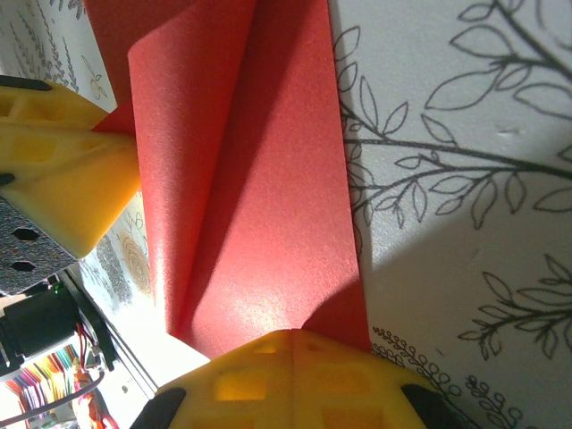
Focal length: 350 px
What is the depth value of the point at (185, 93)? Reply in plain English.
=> Approximately 0.069 m.
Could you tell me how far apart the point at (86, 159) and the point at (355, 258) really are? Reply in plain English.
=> Roughly 0.081 m in a straight line.
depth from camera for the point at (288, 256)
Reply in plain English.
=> It's roughly 0.081 m from the lens.
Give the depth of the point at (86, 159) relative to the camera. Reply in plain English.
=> Close to 0.099 m.
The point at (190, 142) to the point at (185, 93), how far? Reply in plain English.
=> Best guess: 0.012 m.
